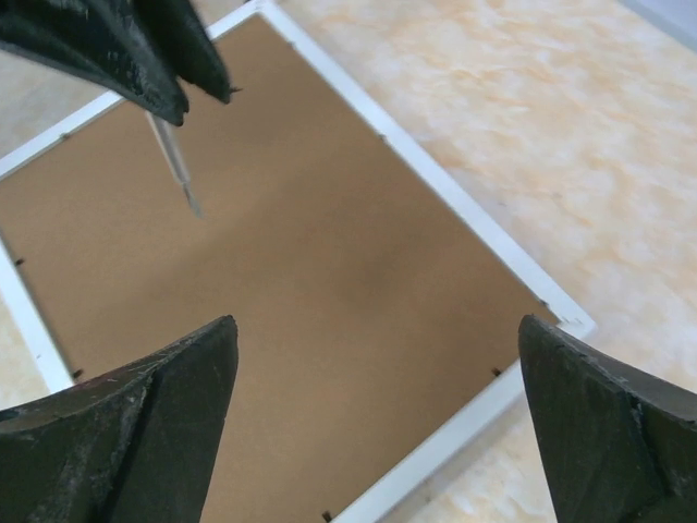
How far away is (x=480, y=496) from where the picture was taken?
31.6 centimetres

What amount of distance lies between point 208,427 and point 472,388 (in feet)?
0.799

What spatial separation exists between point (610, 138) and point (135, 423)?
1.406ft

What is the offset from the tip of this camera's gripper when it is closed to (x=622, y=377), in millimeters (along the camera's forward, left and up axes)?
(-56, -47, -3)

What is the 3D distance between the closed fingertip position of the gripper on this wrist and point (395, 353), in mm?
200

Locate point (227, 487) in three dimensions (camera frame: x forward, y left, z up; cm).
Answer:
(33.0, 8.3, -15.6)

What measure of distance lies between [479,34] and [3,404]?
0.530 metres

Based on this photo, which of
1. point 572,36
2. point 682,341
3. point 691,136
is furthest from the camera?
point 572,36

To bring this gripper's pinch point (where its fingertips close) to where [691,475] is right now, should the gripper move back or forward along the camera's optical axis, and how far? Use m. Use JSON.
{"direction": "back", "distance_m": 0.089}

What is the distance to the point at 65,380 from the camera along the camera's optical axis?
376 mm

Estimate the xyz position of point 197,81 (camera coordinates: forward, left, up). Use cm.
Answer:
(16.0, 4.9, 5.9)

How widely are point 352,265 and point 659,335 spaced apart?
0.786ft

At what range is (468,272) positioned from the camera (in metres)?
0.355

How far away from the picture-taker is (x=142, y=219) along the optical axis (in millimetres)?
436

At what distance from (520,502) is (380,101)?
0.354m

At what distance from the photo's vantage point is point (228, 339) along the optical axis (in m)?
0.138

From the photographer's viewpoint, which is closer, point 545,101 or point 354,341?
point 354,341

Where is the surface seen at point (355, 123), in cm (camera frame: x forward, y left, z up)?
(43.2, -0.7, 12.6)

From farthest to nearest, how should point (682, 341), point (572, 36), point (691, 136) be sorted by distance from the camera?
point (572, 36), point (691, 136), point (682, 341)

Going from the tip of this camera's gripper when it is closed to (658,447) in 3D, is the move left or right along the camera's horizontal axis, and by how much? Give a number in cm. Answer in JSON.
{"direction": "right", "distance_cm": 3.7}

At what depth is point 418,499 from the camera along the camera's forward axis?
1.057 feet

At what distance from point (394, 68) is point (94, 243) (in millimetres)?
320

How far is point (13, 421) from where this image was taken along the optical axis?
0.079 metres

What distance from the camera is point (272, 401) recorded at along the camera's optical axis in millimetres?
344

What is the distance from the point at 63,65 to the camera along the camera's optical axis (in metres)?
0.155

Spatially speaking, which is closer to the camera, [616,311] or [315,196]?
[616,311]

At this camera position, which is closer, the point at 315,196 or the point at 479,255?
the point at 479,255
